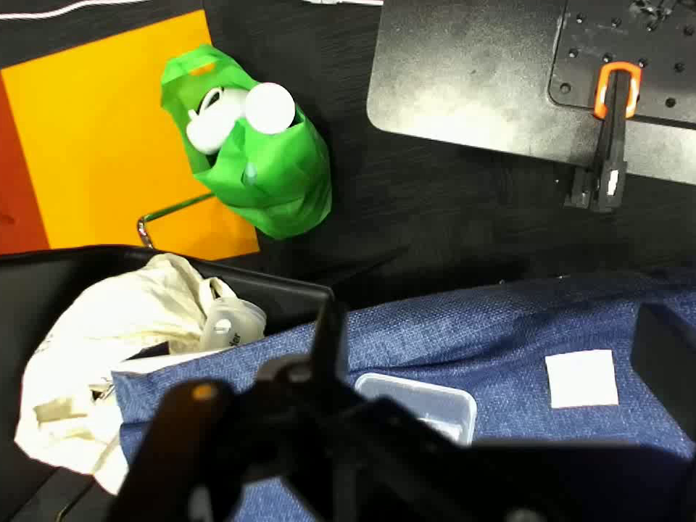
<question>Given the surface at (12, 404) and the surface at (541, 143), return the one closer to the camera.</question>
<answer>The surface at (541, 143) is the nearer one.</answer>
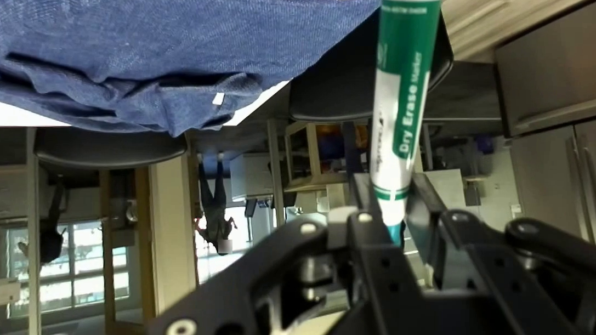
<question>Given the surface at (322, 35) and the surface at (186, 243), return the one closer to the camera.</question>
<answer>The surface at (322, 35) is the nearer one.</answer>
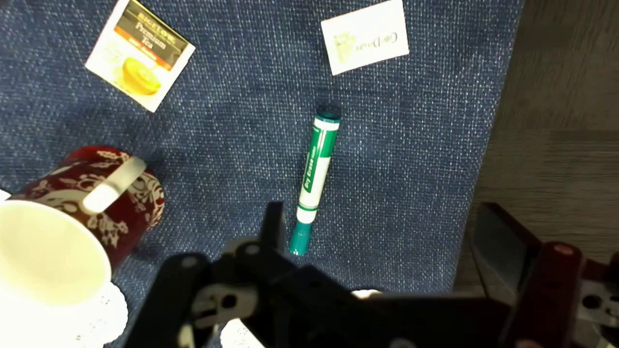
<question>Given the surface at (421, 115) and the surface at (320, 314), return the one closer to the camera.</question>
<answer>The surface at (320, 314) is the nearer one.</answer>
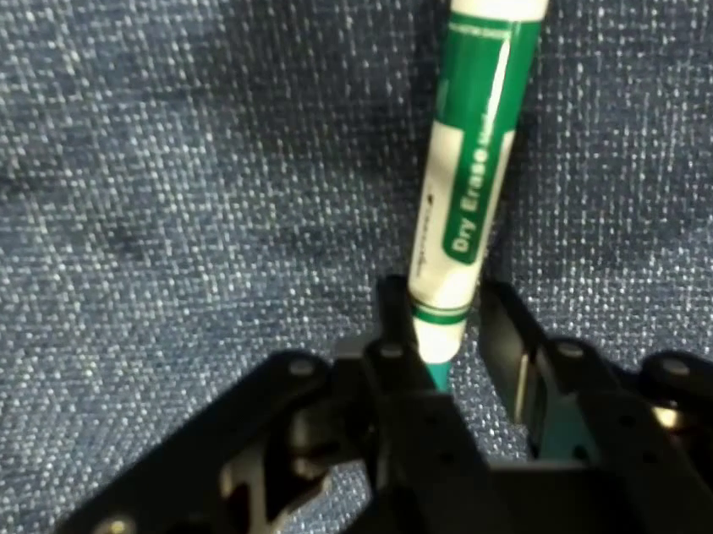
<question>Given the surface at (609, 40) and the surface at (436, 491), return the one closer to the camera.</question>
<answer>The surface at (436, 491) is the nearer one.</answer>
